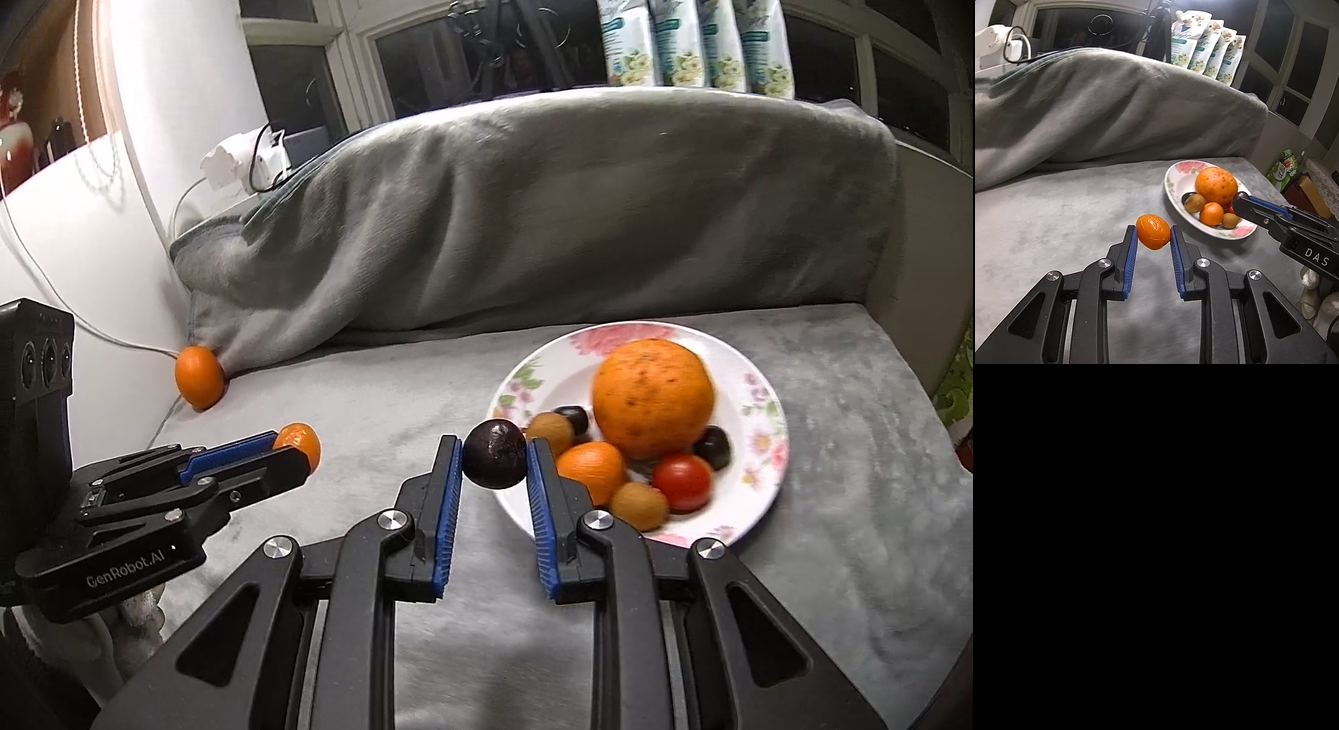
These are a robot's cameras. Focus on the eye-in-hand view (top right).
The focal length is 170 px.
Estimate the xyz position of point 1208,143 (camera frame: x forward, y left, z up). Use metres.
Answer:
(0.399, -0.125, 0.095)

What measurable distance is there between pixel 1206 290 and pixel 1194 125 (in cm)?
32.9

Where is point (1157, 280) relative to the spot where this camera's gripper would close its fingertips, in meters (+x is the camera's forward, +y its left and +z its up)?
(0.043, -0.004, -0.074)

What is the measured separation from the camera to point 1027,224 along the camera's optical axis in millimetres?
172

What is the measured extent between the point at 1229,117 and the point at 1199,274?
0.395 m

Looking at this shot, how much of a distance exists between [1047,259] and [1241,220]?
0.290 m

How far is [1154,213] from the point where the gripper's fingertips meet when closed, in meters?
0.120

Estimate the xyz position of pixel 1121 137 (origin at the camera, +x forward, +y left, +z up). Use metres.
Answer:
(0.277, 0.059, 0.074)

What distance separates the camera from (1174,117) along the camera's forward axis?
30.4 cm

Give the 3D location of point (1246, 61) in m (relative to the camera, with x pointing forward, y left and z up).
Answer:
(1.055, -0.765, 1.030)

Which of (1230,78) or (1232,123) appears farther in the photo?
(1230,78)

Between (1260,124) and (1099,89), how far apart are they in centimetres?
46.1

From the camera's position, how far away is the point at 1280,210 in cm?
14.3

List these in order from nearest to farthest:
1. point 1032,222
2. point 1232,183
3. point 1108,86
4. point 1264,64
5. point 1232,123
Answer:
point 1032,222 → point 1108,86 → point 1232,183 → point 1232,123 → point 1264,64

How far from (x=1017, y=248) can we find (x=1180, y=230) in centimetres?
19.1

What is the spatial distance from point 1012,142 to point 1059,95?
0.331ft

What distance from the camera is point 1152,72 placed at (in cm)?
23.1

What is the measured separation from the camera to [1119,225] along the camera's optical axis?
0.218 meters

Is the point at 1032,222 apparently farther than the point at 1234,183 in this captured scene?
No

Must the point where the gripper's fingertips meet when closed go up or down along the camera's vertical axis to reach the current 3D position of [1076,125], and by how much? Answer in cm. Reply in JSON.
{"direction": "up", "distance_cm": 12.0}

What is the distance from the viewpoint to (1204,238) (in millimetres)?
235

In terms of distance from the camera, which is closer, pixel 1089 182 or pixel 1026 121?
pixel 1026 121

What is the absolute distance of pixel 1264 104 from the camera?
41.1 centimetres

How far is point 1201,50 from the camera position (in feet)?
1.310

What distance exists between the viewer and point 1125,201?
252 mm

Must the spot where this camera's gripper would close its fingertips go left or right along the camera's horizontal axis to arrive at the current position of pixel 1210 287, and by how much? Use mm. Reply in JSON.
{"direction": "right", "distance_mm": 26}

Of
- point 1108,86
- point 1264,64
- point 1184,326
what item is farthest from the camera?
point 1264,64
